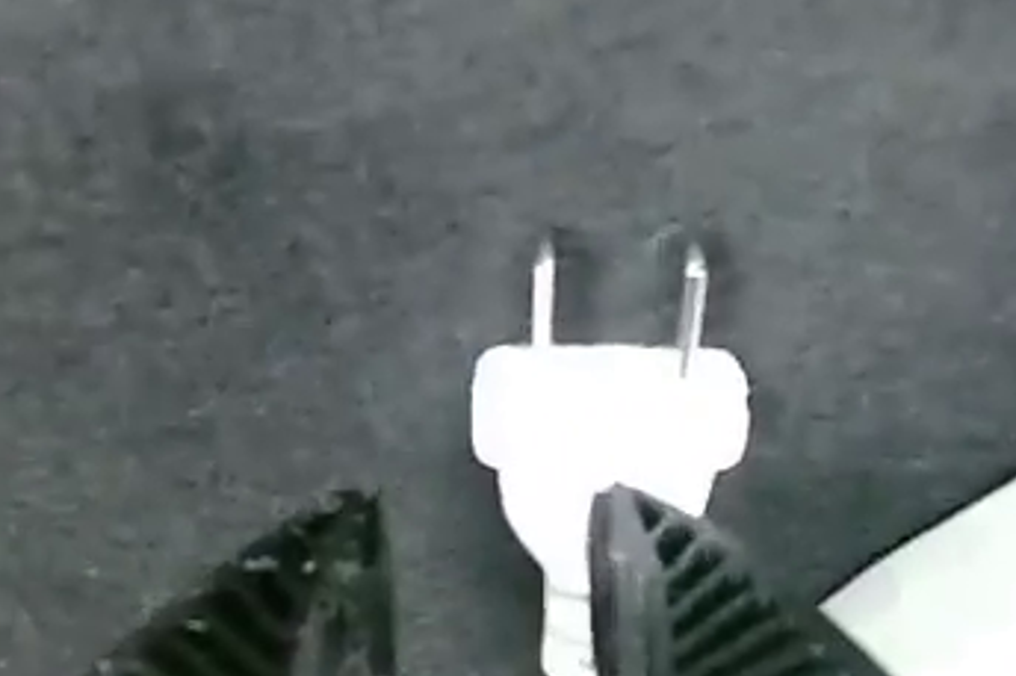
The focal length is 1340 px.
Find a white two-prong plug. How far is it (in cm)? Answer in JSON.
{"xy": [574, 417], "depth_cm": 11.8}
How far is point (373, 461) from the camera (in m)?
0.12
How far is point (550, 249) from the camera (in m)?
0.11
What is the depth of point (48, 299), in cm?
11.7
